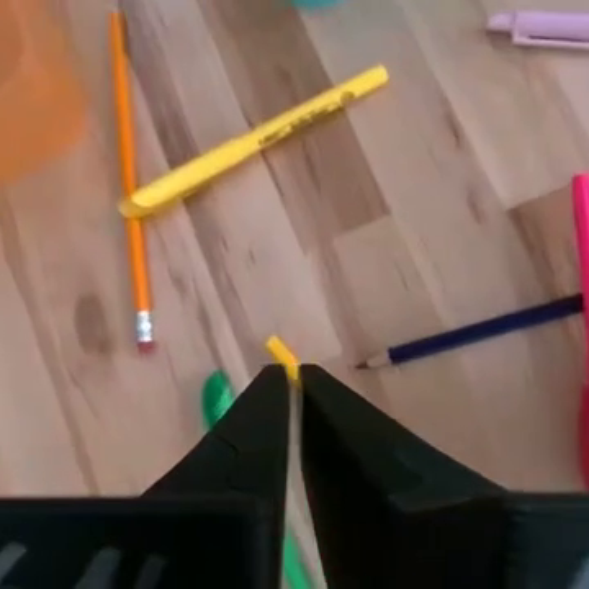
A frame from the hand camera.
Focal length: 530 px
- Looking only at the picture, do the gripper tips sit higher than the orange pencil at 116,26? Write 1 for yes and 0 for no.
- 0.
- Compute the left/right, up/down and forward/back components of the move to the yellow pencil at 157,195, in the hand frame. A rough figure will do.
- 5cm left, 1cm up and 15cm forward in the gripper frame.
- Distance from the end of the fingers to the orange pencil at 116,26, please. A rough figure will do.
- Close to 24cm.
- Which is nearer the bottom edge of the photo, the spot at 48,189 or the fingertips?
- The fingertips are nearer the bottom of the photo than the spot at 48,189.
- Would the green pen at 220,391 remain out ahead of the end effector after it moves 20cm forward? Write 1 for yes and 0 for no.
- 0
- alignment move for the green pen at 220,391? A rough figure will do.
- Roughly 2cm left and 7cm down.
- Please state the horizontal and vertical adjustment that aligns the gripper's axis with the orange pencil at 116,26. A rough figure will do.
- The in-plane displacement from the gripper axis to the orange pencil at 116,26 amounts to 8cm left and 9cm up.
